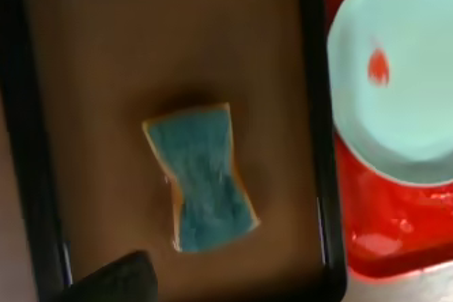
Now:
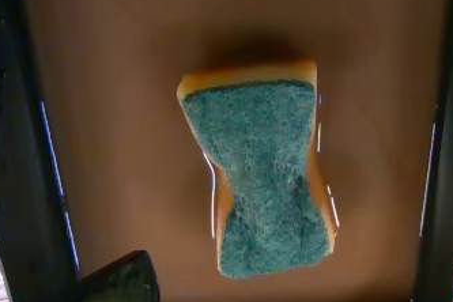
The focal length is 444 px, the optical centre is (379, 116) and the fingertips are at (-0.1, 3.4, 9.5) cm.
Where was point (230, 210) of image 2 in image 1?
[182, 203]
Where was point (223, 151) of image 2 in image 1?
[175, 161]
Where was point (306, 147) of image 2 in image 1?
[228, 154]
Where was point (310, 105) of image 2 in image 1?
[227, 123]
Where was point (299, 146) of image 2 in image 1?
[224, 152]
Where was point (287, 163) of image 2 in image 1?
[218, 165]
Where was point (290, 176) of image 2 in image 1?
[220, 174]
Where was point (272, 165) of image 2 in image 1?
[208, 166]
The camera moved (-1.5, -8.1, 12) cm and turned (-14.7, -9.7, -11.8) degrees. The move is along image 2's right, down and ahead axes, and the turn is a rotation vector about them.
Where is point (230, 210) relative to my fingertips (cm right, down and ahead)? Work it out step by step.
In image 1: (182, 203)
Lens distortion: small
Corrected for the turn = (182, 203) rotated by (14.7, 9.7, 11.8) degrees = (266, 55)
Shift in y = 55 - 210 = -155 px
Pixels from centre = 55 - 116 = -61 px
Depth = (focal length · move down - pixels from centre · move ahead) / shift = (444 · (-8.1) - (-61) · 12) / (-155) = (-3596.4 - (-732)) / (-155) = -2864.4 / (-155) = 18.5 cm
Right of the camera = (x - centre x) · depth / focal length = (230 - 379) · 18.5 / 444 = -6.2 cm
Down from the camera = (y - centre y) · depth / focal length = (210 - 116) · 18.5 / 444 = 3.9 cm
From the fingertips = (right, down, depth) - fingertips = (-6.2, 3.9, 18.5) - (-0.1, 3.4, 9.5) = (-6.1, 0.5, 9.0) cm
Between the fingers? no
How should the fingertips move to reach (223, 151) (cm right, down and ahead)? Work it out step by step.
In image 1: (175, 161)
Lens distortion: small
Corrected for the turn = (175, 161) rotated by (14.7, 9.7, 11.8) degrees = (264, 14)
Shift in y = 14 - 151 = -137 px
Pixels from centre = 14 - 116 = -102 px
Depth = (focal length · move down - pixels from centre · move ahead) / shift = (444 · (-8.1) - (-102) · 12) / (-137) = (-3596.4 - (-1224)) / (-137) = -2372.4 / (-137) = 17.3 cm
Right of the camera = (x - centre x) · depth / focal length = (223 - 379) · 17.3 / 444 = -6.1 cm
Down from the camera = (y - centre y) · depth / focal length = (151 - 116) · 17.3 / 444 = 1.4 cm
From the fingertips = (right, down, depth) - fingertips = (-6.1, 1.4, 17.3) - (-0.1, 3.4, 9.5) = (-6.0, -2.0, 7.8) cm
Between the fingers? no
